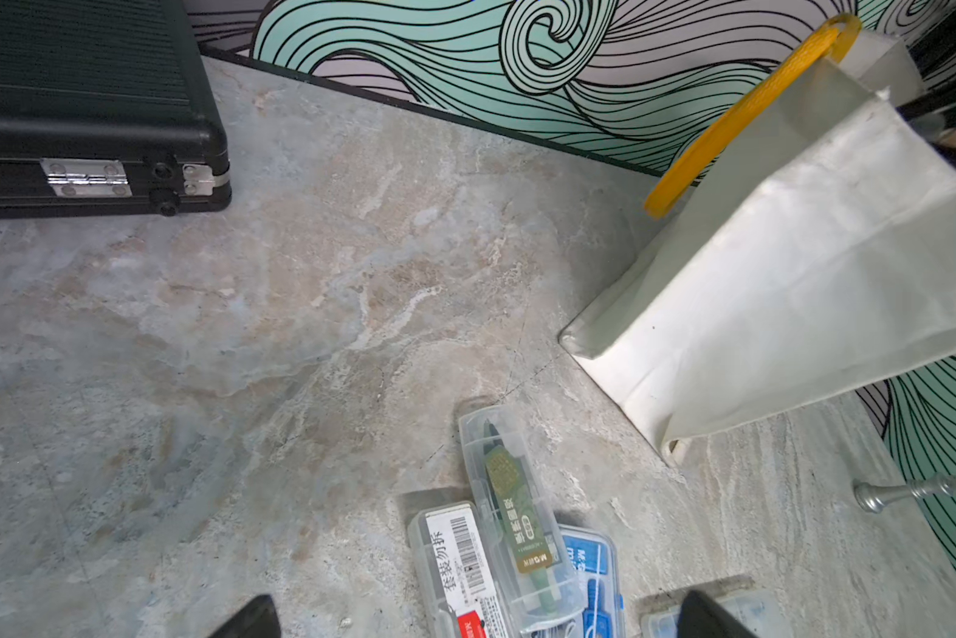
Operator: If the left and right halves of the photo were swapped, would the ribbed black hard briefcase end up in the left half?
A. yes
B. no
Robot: B
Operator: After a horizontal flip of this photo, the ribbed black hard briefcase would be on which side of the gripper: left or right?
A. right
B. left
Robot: A
